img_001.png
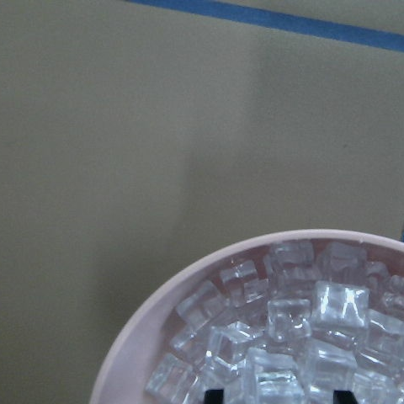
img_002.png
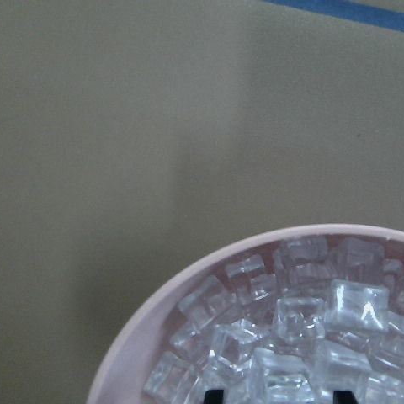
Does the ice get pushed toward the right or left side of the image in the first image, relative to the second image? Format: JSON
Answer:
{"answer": "left"}
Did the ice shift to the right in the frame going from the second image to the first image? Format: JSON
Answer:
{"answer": "no"}
